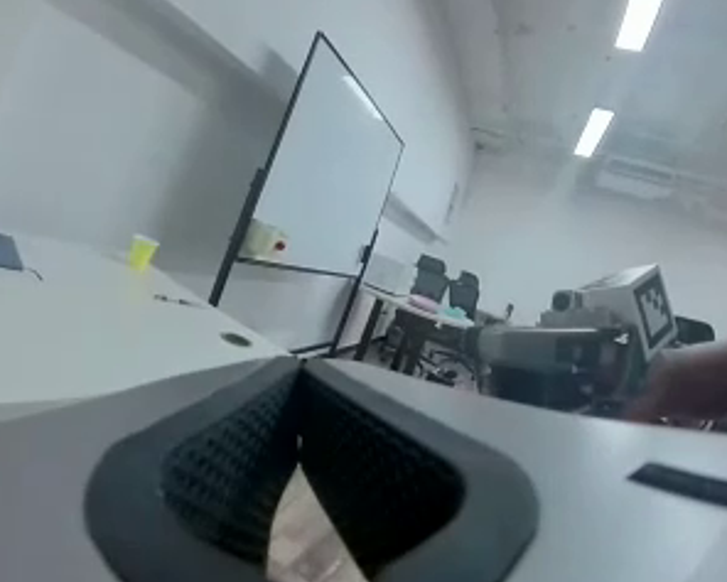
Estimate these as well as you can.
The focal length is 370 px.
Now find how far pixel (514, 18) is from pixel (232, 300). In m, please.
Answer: 3.36 m
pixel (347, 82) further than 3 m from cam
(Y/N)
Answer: N
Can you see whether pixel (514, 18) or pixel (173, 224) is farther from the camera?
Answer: pixel (514, 18)
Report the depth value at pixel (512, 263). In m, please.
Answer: 5.30 m
